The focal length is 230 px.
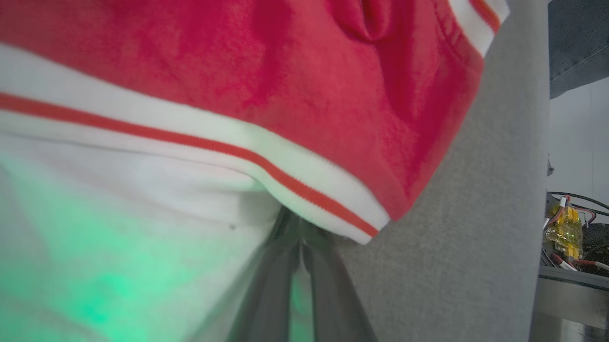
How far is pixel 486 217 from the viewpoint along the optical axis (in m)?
0.114

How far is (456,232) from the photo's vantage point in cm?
10.9

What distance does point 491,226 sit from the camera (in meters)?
0.114
